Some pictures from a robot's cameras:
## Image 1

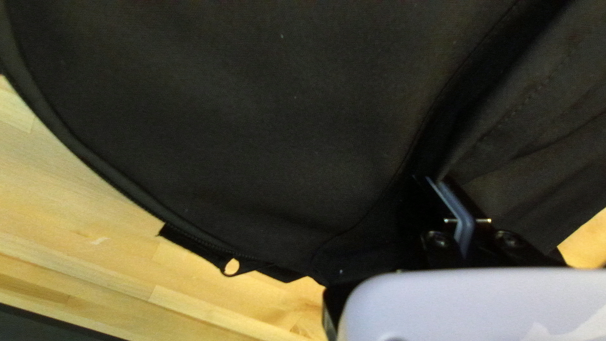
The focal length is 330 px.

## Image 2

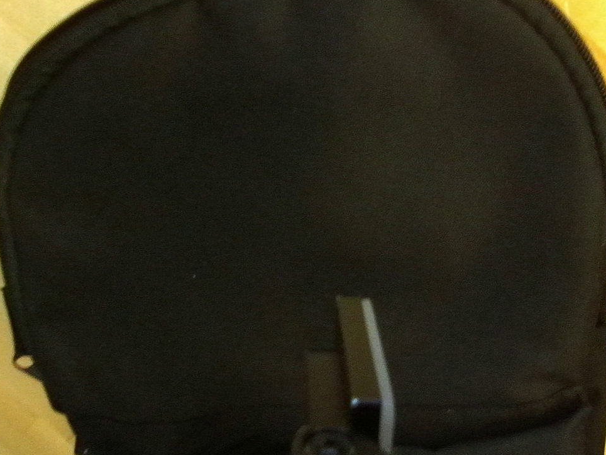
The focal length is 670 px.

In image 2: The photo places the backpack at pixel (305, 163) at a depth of 311 millimeters.
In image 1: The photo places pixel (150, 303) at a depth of 374 millimeters.
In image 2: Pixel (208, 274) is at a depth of 335 millimeters.
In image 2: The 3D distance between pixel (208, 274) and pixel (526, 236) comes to 155 millimeters.
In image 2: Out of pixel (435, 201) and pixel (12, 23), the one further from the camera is pixel (12, 23).
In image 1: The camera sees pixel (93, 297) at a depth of 366 millimeters.
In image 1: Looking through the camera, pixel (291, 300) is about 384 millimeters away.
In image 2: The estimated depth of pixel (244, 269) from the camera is 333 millimeters.
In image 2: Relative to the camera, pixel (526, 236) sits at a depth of 304 millimeters.
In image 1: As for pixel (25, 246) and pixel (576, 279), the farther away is pixel (25, 246).
